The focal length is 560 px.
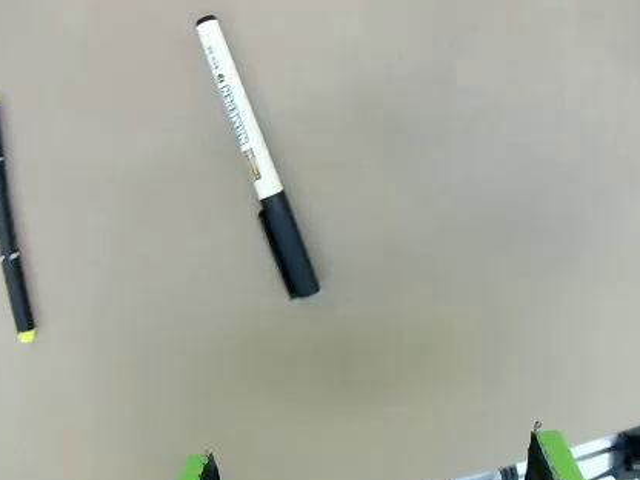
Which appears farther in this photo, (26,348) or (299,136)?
(26,348)

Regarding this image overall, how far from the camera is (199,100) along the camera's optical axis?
25.4cm

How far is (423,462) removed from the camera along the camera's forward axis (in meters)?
0.285

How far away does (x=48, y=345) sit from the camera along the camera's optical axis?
0.284 m

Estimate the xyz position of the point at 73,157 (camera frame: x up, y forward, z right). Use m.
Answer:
(0.043, 0.262, -0.125)

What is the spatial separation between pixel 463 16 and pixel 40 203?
9.04 inches

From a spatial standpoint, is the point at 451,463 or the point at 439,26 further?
the point at 451,463

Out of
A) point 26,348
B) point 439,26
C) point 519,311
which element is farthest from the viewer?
point 26,348

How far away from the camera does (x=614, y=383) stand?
269mm

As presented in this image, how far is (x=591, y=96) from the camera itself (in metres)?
0.242

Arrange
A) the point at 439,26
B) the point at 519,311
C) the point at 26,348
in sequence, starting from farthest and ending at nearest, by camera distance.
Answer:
the point at 26,348 → the point at 519,311 → the point at 439,26

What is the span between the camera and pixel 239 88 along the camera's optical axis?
0.817 ft

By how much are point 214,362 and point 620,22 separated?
269 millimetres

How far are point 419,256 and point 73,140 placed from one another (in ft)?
0.595

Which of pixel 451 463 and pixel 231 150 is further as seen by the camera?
pixel 451 463

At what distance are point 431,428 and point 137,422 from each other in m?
0.163

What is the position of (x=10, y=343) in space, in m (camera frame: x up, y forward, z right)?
(-0.057, 0.286, -0.181)

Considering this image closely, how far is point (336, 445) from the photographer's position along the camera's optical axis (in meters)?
0.285

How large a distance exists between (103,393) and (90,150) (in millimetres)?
133

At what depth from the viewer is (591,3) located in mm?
233

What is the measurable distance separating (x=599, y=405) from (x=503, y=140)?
155mm

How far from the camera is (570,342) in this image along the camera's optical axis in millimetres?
266

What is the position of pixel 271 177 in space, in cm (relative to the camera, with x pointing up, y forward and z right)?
(2.9, 25.4, -2.2)
